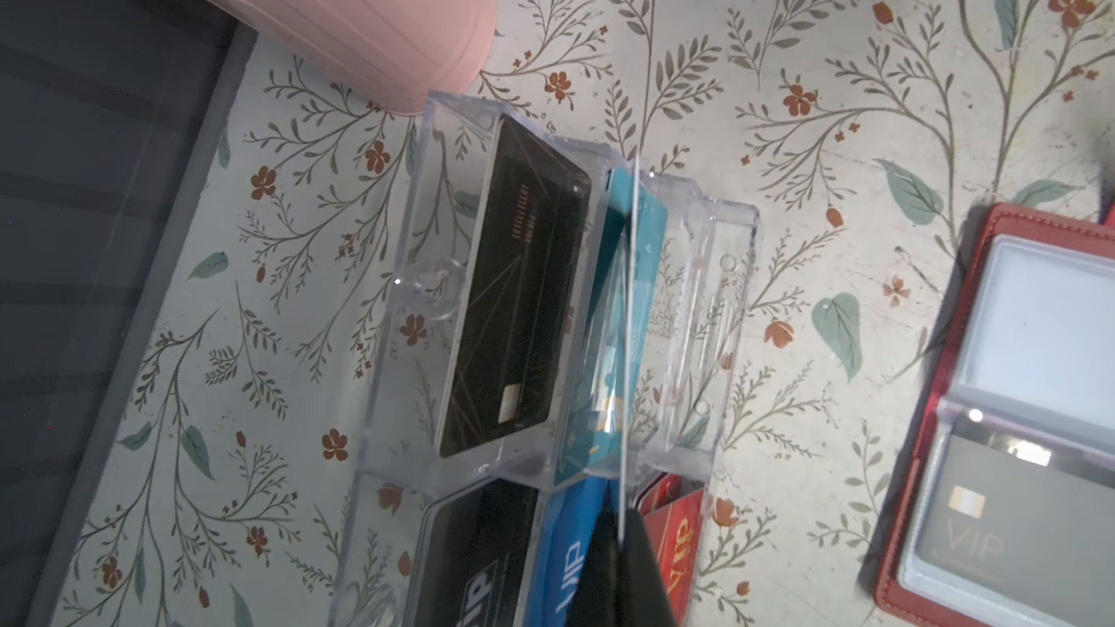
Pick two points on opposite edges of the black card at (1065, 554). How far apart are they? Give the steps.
True size ≈ 5.4 cm
Edges: (1045, 614), (1095, 467)
Size in pixels = √((1095 − 1045)² + (614 − 467)²) = 155 px
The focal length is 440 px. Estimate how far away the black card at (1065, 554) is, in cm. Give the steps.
Distance = focal length × true size ÷ size in pixels = 440 × 5.4 ÷ 155 = 15.3 cm
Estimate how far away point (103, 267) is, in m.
0.272
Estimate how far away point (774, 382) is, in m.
0.190
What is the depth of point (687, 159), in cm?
20.2
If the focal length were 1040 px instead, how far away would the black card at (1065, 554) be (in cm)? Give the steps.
Distance = focal length × true size ÷ size in pixels = 1040 × 5.4 ÷ 155 = 36.2 cm
